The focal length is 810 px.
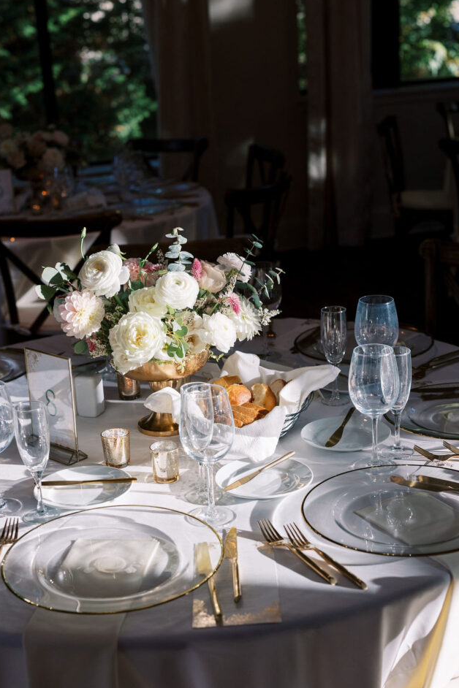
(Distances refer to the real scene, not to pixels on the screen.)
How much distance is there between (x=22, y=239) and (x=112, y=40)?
3.73 m

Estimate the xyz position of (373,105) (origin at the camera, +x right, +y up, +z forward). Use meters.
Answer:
(1.09, 1.81, 6.15)

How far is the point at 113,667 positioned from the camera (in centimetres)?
94

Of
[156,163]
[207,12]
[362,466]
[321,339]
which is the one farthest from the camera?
[156,163]

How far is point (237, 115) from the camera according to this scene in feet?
19.8

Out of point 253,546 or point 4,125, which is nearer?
point 253,546

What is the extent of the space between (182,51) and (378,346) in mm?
4708

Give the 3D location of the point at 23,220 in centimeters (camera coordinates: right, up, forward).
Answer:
(-68, 41, 269)

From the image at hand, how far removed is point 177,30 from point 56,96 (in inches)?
44.9

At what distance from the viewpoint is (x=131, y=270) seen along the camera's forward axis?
4.87 ft

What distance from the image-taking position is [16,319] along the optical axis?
3028 millimetres

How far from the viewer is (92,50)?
612 cm

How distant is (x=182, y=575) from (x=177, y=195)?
2905 mm

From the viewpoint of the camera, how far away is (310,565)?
3.47 feet

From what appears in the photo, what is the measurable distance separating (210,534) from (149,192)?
2.95 meters

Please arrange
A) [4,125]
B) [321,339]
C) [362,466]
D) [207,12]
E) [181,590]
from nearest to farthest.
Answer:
[181,590] → [362,466] → [321,339] → [4,125] → [207,12]

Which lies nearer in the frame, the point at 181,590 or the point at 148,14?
the point at 181,590

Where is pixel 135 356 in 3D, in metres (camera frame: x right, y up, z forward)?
(-0.16, -0.02, 1.36)

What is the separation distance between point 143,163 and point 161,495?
307 cm

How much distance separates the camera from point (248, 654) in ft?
3.09

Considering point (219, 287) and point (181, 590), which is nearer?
point (181, 590)

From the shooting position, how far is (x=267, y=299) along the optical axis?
177 cm

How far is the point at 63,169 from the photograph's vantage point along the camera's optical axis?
11.5 ft
